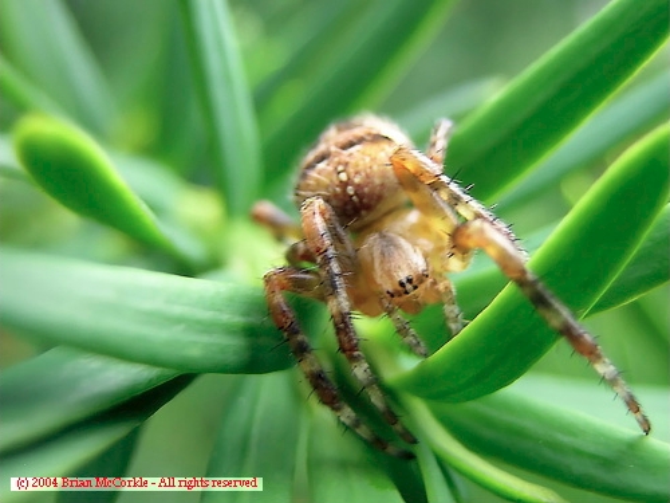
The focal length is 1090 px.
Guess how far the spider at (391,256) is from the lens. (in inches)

Roughly 1.3 in.

